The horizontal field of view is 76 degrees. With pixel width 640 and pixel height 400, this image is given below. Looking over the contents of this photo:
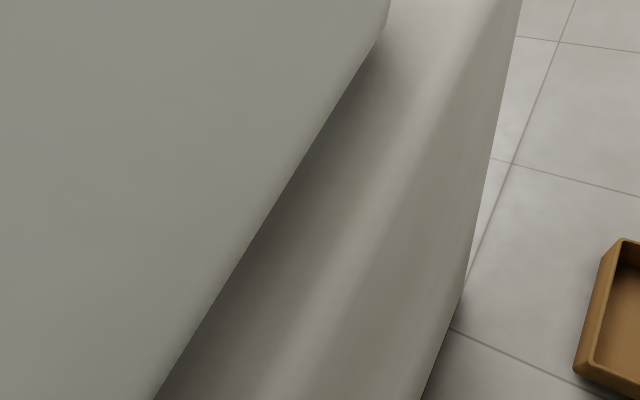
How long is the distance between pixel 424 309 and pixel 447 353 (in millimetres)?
536

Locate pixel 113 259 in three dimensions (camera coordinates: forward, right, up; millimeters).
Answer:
(92, -47, -13)

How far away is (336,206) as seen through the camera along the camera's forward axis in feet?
0.564

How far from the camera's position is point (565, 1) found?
4.118 feet

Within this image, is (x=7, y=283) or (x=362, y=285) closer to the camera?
(x=7, y=283)

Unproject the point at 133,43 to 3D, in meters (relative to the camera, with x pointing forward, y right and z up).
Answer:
(0.080, -0.036, 0.031)

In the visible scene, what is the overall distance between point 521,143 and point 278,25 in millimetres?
1076

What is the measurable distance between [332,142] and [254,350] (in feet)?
0.315

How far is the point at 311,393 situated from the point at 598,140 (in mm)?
1115

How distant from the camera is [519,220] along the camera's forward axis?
0.949 m

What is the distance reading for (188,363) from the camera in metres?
0.153

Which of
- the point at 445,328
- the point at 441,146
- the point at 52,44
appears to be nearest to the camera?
the point at 52,44

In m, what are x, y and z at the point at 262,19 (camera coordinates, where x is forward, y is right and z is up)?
(0.109, -0.015, 0.048)

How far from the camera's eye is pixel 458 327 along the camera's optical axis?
0.865 metres

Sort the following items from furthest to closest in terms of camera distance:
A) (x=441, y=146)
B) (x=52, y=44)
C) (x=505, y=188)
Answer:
(x=505, y=188) > (x=441, y=146) > (x=52, y=44)

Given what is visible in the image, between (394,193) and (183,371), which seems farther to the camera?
(394,193)

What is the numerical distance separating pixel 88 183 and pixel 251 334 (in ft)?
0.303

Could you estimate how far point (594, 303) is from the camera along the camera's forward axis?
2.578ft

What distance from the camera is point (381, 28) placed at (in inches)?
7.35

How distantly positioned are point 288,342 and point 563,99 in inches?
46.74

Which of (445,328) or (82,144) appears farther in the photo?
(445,328)

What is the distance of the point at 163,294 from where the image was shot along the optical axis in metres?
0.110

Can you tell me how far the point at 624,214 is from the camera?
90.1 centimetres
